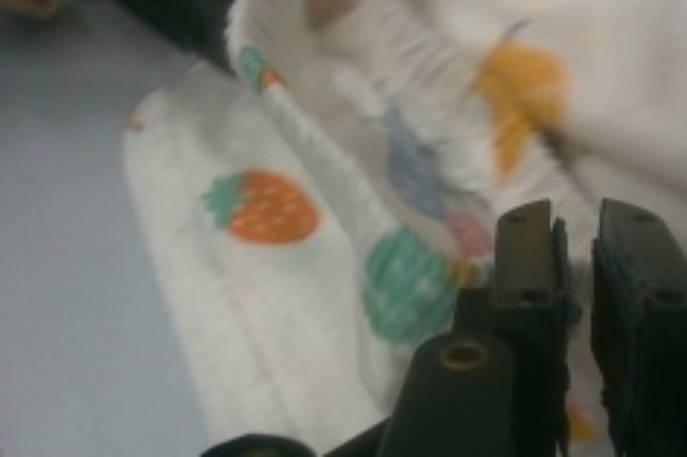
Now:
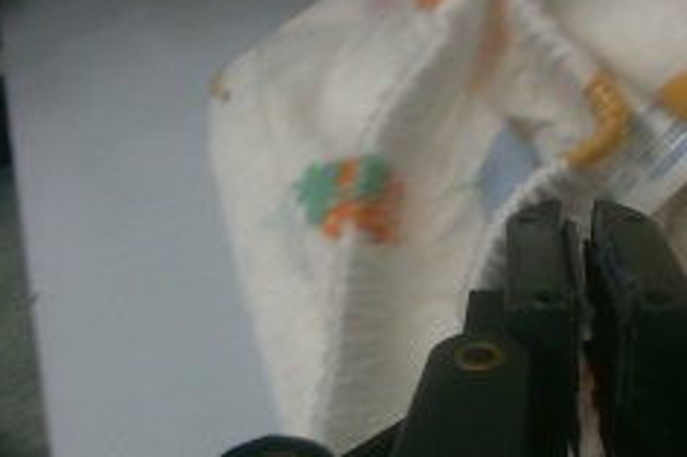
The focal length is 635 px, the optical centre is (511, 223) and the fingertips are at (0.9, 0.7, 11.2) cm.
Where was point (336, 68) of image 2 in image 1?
[239, 95]
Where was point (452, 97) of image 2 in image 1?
[341, 102]
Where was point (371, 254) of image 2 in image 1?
[279, 250]
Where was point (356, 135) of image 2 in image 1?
[259, 149]
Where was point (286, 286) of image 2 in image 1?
[201, 283]
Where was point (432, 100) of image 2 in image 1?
[327, 108]
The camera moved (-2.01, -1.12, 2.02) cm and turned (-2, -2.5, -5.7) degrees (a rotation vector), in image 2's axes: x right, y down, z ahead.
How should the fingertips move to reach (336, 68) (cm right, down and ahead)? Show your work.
In image 1: (239, 95)
Lens distortion: small
With the camera's turn undone = (239, 95) rotated by (2, 2.5, 5.7) degrees = (284, 49)
Shift in x = 284 − 336 = -52 px
Pixels from centre = 284 − 511 = -227 px
Depth = (focal length × move right − pixels from centre × move ahead) ÷ shift = (635 × (-2.01) − (-227) × 2.02) ÷ (-52) = (-1276.35 − (-458.54)) ÷ (-52) = -817.81 ÷ (-52) = 15.7 cm
Right of the camera = (x − centre x) × depth ÷ focal length = (336 − 511) × 15.7 ÷ 635 = -4.3 cm
Down from the camera = (y − centre y) × depth ÷ focal length = (68 − 223) × 15.7 ÷ 635 = -3.8 cm
From the fingertips = (right, down, depth) − fingertips = (-4.3, -3.8, 15.7) − (0.9, 0.7, 11.2) = (-5.2, -4.5, 4.5) cm
Between the fingers? no
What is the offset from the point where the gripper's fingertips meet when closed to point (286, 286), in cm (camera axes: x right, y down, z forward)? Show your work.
In image 1: (201, 283)
Lens distortion: small
With the camera's turn undone = (201, 283) rotated by (2, 2.5, 5.7) degrees = (232, 231)
Shift in y = 231 − 286 = -55 px
Pixels from centre = 231 − 223 = 8 px
Depth = (focal length × move down − pixels from centre × move ahead) ÷ shift = (635 × (-1.12) − 8 × 2.02) ÷ (-55) = (-711.2 − 16.16) ÷ (-55) = -727.36 ÷ (-55) = 13.2 cm
Right of the camera = (x − centre x) × depth ÷ focal length = (286 − 511) × 13.2 ÷ 635 = -4.7 cm
Down from the camera = (y − centre y) × depth ÷ focal length = (286 − 223) × 13.2 ÷ 635 = 1.3 cm
From the fingertips = (right, down, depth) − fingertips = (-4.7, 1.3, 13.2) − (0.9, 0.7, 11.2) = (-5.6, 0.6, 2.0) cm
Between the fingers? no
